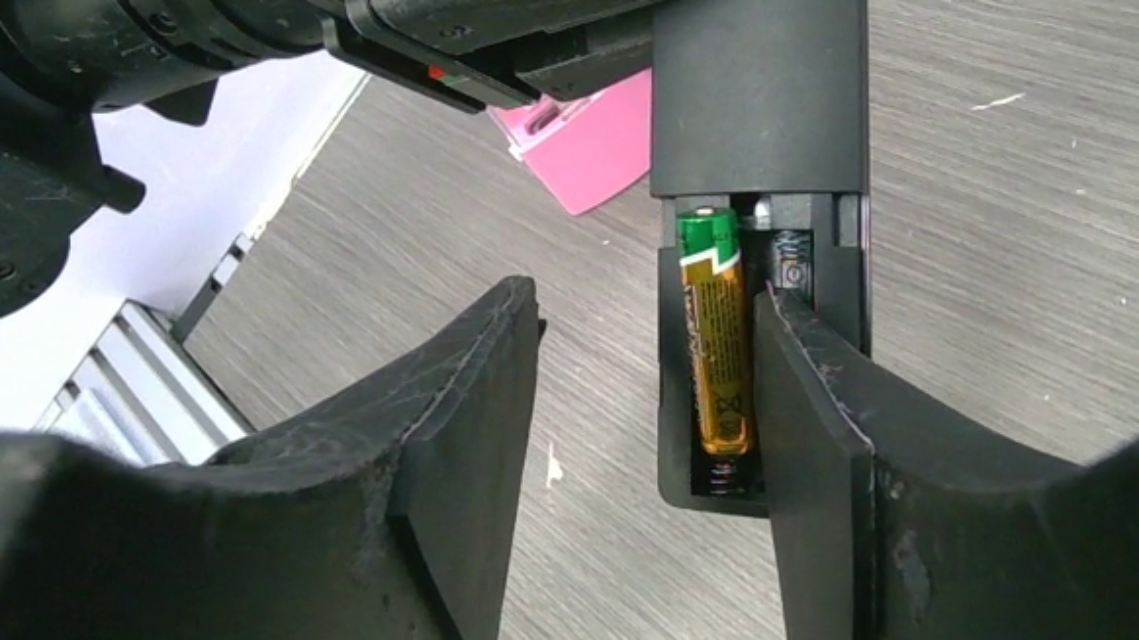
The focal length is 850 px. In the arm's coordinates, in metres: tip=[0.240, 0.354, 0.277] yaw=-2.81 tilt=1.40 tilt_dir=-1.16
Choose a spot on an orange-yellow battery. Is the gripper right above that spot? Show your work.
Orange-yellow battery: at (719, 355)
Where the gripper would land: (919, 520)
Error right in the image ≈ 0.014 m (as if seen from straight overhead; perspective puts the point's pixel left of the landing spot)
Error up in the image ≈ -0.010 m (as if seen from straight overhead; perspective puts the point's pixel above the landing spot)
Image right, in the arm's axes = (cos(yaw), sin(yaw)) = (cos(-2.81), sin(-2.81)) = (-0.946, -0.326)
Image up, in the arm's axes = (-sin(yaw), cos(yaw)) = (0.326, -0.946)
Move = error right × image right + error up × image up = 0.014 × (-0.946, -0.326) + (-0.010) × (0.326, -0.946) = (-0.017, 0.005) m
Target = tip + move = (0.240, 0.354) + (-0.017, 0.005) = (0.223, 0.359) m
Length of the move = √((-0.017)² + 0.005²) = 0.018 m
Lined up (within 0.02 m)? 0.018 < 0.02, so yes
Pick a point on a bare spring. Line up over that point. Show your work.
Bare spring: at (789, 263)
Where the gripper would land: (919, 520)
Error right in the image ≈ 0.027 m (as if seen from straight overhead; perspective puts the point's pixel left of the landing spot)
Error up in the image ≈ 0.002 m
Image right, in the arm's axes = (cos(yaw), sin(yaw)) = (cos(-2.81), sin(-2.81)) = (-0.946, -0.326)
Image up, in the arm's axes = (-sin(yaw), cos(yaw)) = (0.326, -0.946)
Move = error right × image right + error up × image up = 0.027 × (-0.946, -0.326) + 0.002 × (0.326, -0.946) = (-0.025, -0.011) m
Target = tip + move = (0.240, 0.354) + (-0.025, -0.011) = (0.215, 0.343) m
Length of the move = √((-0.025)² + (-0.011)²) = 0.027 m
Lined up already (within 0.02 m)? 0.027 ≥ 0.02, so no
